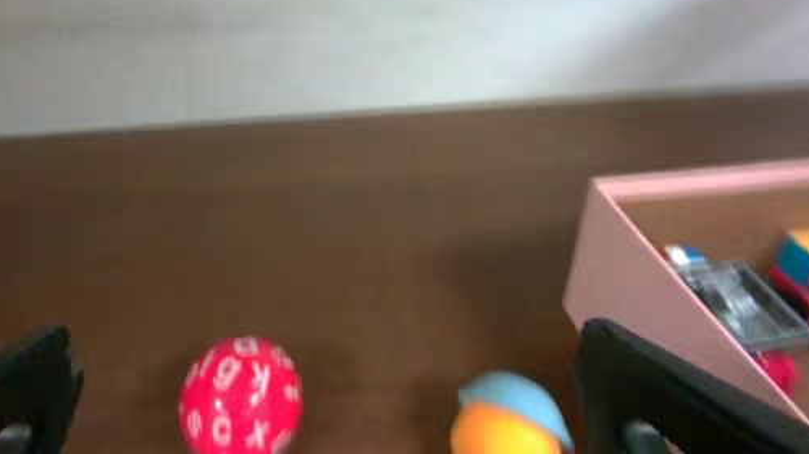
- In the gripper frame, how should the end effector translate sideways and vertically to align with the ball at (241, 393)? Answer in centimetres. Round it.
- Shift 4 centimetres left and 13 centimetres down.
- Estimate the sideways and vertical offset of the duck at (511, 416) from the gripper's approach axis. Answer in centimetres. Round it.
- You'd move 8 centimetres right and 13 centimetres down.
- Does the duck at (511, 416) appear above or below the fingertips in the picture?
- In the picture, the duck at (511, 416) is below the fingertips.
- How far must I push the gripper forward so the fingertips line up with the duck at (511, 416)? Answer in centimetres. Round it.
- It's 9 centimetres.
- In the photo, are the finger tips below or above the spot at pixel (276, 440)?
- In the photo, the finger tips are above the spot at pixel (276, 440).
